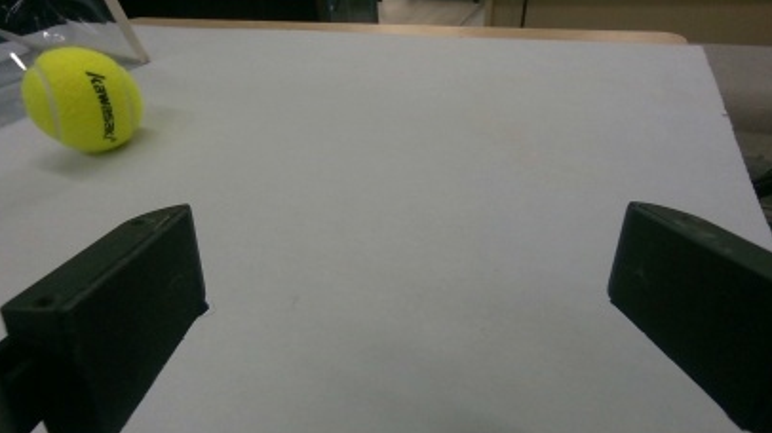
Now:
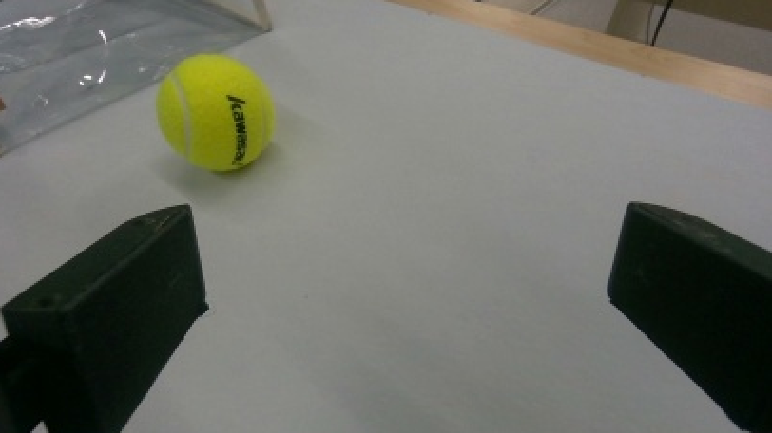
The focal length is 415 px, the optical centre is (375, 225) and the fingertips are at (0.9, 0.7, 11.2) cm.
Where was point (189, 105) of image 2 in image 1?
[49, 82]
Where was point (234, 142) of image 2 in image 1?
[100, 113]
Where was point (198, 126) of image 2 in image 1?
[61, 99]
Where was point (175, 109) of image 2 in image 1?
[37, 88]
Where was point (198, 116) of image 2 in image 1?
[59, 90]
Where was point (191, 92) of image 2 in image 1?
[50, 71]
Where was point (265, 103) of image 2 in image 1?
[126, 81]
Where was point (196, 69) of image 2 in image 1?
[54, 54]
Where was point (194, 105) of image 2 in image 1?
[54, 81]
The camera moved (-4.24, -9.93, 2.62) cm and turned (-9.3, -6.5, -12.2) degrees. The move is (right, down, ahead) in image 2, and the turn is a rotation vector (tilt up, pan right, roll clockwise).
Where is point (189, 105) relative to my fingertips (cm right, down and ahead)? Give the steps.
In image 1: (49, 82)
Lens distortion: small
With the camera's turn undone = (49, 82) rotated by (9.3, 6.5, 12.2) degrees = (140, -47)
Disparity in y = -47 - 105 = -152 px
Pixels from centre = -47 - 225 = -272 px
Depth = (focal length * move down - pixels from centre * move ahead) / disparity = (415 * (-9.93) - (-272) * 2.62) / (-152) = (-4120.95 - (-712.64)) / (-152) = -3408.31 / (-152) = 22.4 cm
Right of the camera = (x - centre x) * depth / focal length = (189 - 375) * 22.4 / 415 = -10.0 cm
Down from the camera = (y - centre y) * depth / focal length = (105 - 225) * 22.4 / 415 = -6.5 cm
From the fingertips = (right, down, depth) - fingertips = (-10.0, -6.5, 22.4) - (0.9, 0.7, 11.2) = (-10.9, -7.2, 11.2) cm
Between the fingers? no
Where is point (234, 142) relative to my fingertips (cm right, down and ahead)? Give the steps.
In image 1: (100, 113)
Lens distortion: small
With the camera's turn undone = (100, 113) rotated by (9.3, 6.5, 12.2) degrees = (183, -5)
Disparity in y = -5 - 142 = -147 px
Pixels from centre = -5 - 225 = -230 px
Depth = (focal length * move down - pixels from centre * move ahead) / disparity = (415 * (-9.93) - (-230) * 2.62) / (-147) = (-4120.95 - (-602.6)) / (-147) = -3518.35 / (-147) = 23.9 cm
Right of the camera = (x - centre x) * depth / focal length = (234 - 375) * 23.9 / 415 = -8.1 cm
Down from the camera = (y - centre y) * depth / focal length = (142 - 225) * 23.9 / 415 = -4.8 cm
From the fingertips = (right, down, depth) - fingertips = (-8.1, -4.8, 23.9) - (0.9, 0.7, 11.2) = (-9.0, -5.5, 12.7) cm
Between the fingers? no
